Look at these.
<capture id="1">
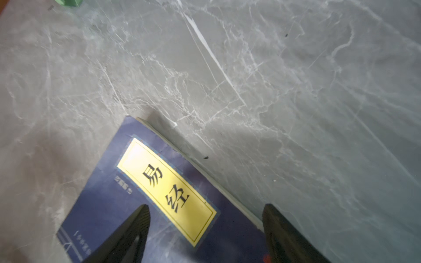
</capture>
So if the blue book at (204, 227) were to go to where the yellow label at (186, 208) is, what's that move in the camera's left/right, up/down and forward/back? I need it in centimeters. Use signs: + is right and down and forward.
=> [-1.4, -1.0, 0.6]
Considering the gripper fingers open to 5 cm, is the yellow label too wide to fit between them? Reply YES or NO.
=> NO
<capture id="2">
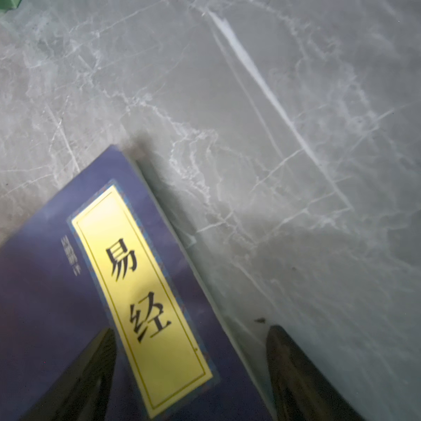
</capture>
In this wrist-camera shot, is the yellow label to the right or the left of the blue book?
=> right
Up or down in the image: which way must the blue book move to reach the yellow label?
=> down
